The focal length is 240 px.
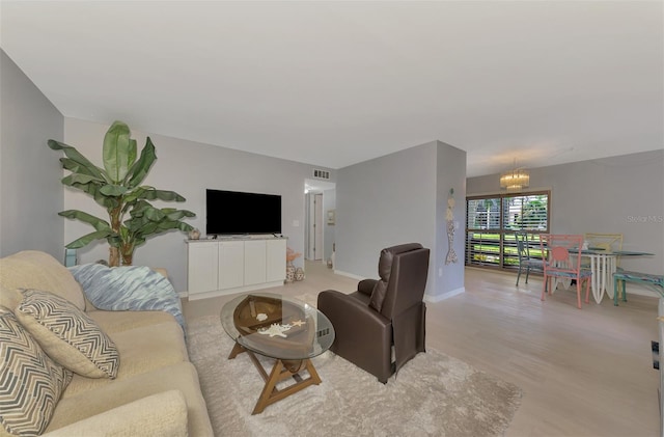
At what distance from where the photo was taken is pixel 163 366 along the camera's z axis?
1.26 m

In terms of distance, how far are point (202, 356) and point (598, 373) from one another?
3219mm

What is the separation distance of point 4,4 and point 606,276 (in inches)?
271

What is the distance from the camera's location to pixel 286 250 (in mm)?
4586

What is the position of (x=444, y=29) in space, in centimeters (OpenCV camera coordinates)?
(73, -122, 158)

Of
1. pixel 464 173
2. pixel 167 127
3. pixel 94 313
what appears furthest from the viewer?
pixel 464 173

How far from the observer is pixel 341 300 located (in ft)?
6.50

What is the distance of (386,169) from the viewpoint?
4445 mm

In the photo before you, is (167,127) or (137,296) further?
(167,127)

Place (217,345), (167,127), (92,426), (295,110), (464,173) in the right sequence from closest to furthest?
(92,426)
(217,345)
(295,110)
(167,127)
(464,173)

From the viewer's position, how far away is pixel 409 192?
404 cm

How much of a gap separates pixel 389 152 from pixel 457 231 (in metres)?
1.77

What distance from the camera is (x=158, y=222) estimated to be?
3.04 metres

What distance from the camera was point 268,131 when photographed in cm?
339

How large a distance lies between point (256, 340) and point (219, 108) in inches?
96.3

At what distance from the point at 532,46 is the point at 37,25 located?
3.32 meters

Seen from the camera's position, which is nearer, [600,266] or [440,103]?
[440,103]

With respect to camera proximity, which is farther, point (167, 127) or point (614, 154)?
point (614, 154)

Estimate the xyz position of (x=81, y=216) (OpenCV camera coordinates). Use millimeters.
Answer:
(-2807, -23, 2736)

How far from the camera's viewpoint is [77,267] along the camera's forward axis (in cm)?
208

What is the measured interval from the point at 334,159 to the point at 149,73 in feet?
10.4

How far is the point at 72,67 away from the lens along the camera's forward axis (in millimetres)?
2039

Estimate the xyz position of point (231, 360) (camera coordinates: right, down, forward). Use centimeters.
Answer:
(-83, 118, 202)
